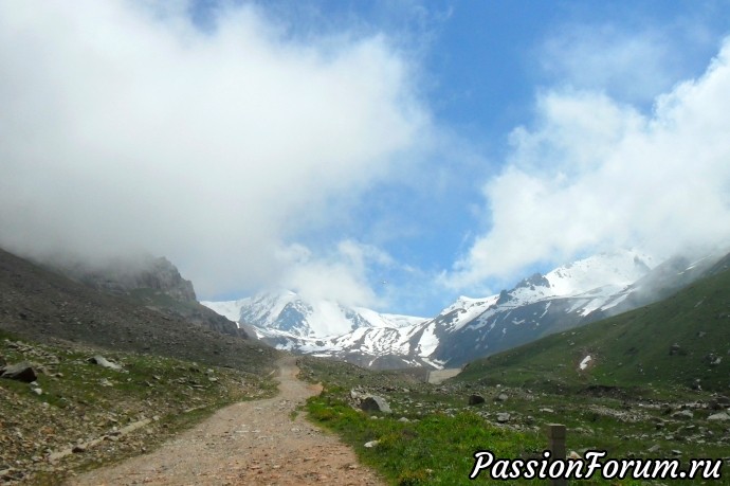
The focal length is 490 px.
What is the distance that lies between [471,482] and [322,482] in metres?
5.35

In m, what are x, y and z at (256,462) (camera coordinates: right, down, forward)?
(-4.67, 9.44, 21.22)

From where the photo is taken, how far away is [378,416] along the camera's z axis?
34.6 meters

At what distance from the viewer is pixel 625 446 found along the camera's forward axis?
3238 cm

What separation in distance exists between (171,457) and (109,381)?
17155 mm

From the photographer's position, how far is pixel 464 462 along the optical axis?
18266mm

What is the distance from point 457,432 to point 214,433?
1454cm

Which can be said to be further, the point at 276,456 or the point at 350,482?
the point at 276,456

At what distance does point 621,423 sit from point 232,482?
3953cm

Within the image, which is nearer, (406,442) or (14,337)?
(406,442)

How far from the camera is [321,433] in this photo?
94.1ft

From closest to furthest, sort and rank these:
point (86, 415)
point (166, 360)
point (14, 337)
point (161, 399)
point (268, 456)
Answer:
point (268, 456) < point (86, 415) < point (161, 399) < point (14, 337) < point (166, 360)

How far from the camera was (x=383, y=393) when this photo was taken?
215 ft

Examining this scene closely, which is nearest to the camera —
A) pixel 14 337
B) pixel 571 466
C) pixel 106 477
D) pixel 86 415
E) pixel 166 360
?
pixel 571 466

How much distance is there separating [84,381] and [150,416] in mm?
6063

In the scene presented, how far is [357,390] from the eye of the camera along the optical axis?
61.8 m

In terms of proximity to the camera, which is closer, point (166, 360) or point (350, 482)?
point (350, 482)

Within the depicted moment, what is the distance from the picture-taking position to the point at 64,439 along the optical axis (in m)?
22.8

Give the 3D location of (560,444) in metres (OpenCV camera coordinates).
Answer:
(4.77, 4.91, 12.02)

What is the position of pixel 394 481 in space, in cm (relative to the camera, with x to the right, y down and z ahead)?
(101, 825, 1706)

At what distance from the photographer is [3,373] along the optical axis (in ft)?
94.1

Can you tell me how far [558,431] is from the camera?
474 inches

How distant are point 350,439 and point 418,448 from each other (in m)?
6.25
